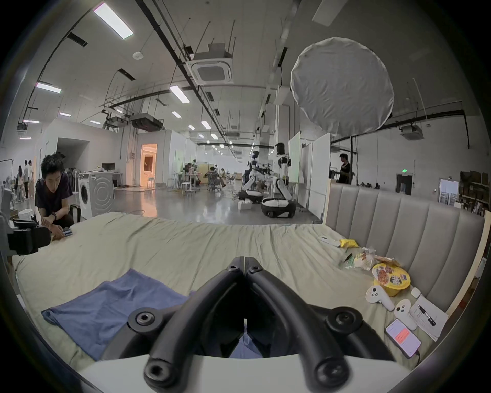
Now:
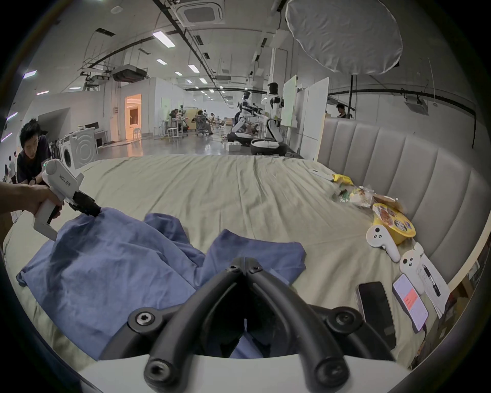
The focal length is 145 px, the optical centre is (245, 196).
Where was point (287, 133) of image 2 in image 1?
[295, 189]
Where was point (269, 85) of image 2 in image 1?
[276, 145]
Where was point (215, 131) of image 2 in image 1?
[225, 186]
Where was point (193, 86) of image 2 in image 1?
[205, 140]
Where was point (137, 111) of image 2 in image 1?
[151, 159]
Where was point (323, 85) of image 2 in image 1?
[325, 140]
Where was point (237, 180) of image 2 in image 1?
[258, 256]
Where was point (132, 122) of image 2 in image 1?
[146, 169]
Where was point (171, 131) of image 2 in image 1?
[184, 185]
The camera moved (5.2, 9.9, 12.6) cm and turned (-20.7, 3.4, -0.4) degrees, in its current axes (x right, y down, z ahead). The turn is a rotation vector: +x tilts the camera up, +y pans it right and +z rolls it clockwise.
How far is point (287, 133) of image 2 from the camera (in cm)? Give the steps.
In image 1: (295, 189)
Lens distortion: too large to triangulate
Depth ≈ 377.9 cm
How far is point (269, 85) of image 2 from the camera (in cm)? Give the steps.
In image 1: (276, 145)
Lens distortion: too large to triangulate
Depth ≈ 223.3 cm
